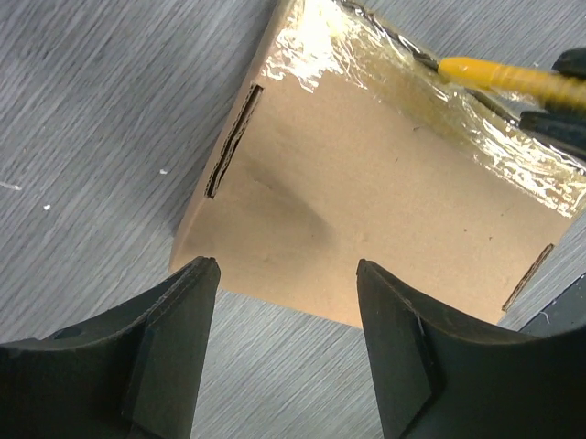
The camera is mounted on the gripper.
Input: Tell me how far into the scene the brown cardboard mailer box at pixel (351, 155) sits, measured from the camera. Give it in cm. Don't use digits.
Output: sixteen centimetres
Input: Tell me the sideways distance I'd have to cover to line up with the brown cardboard mailer box. Give it in cm. Don't use digits.
Output: right three centimetres
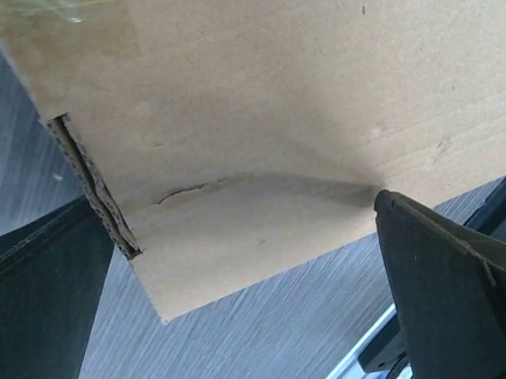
Input: Tell me how far into the scene the brown cardboard mailer box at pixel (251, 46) sits, measured from the camera. Give it in cm. Don't use digits.
Output: ten centimetres
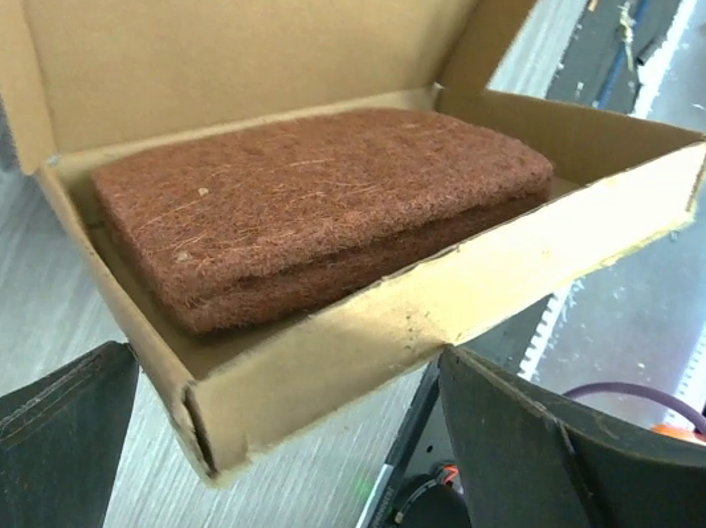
Input: Tell me how far into the scene the box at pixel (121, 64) sits, measured from the camera. Give it in cm. Don't use digits.
Output: eighteen centimetres
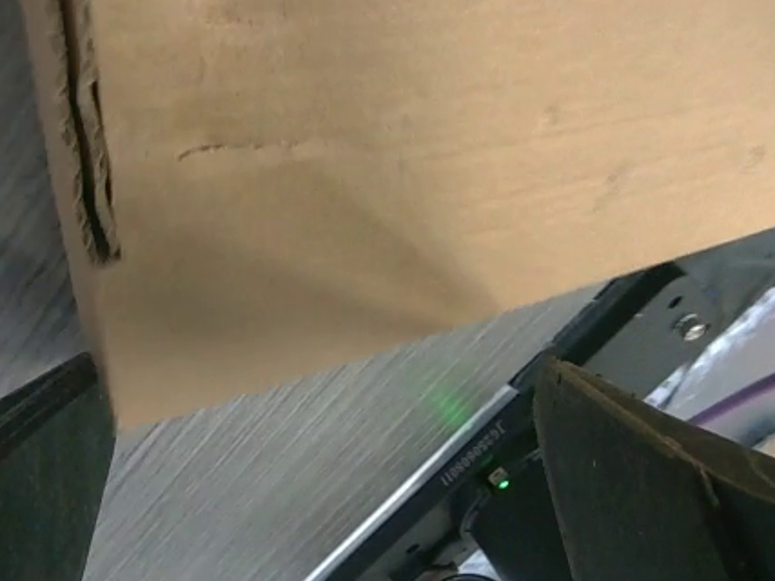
Input: Tell me how far into the scene the brown cardboard mailer box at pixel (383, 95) sits, measured from the camera. Give it in cm. Don't use digits.
Output: ten centimetres
